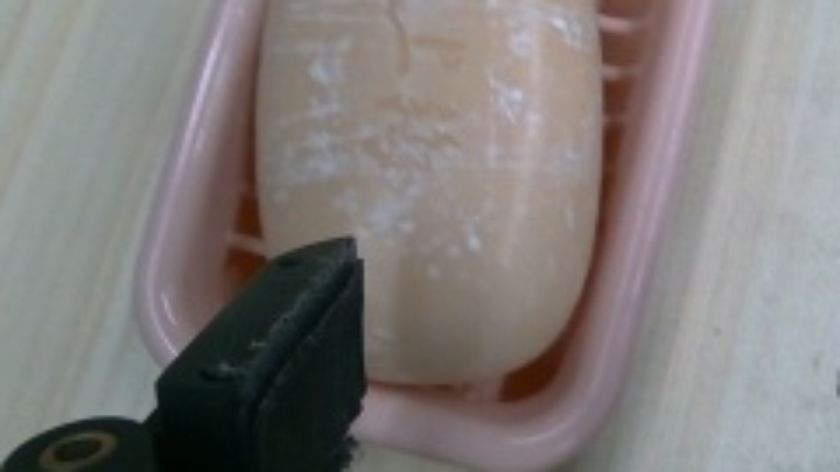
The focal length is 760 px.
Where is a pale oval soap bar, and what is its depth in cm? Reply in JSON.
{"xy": [428, 92], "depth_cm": 11.8}
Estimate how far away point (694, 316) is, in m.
0.158
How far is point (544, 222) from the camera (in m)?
0.119
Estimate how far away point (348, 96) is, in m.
0.119
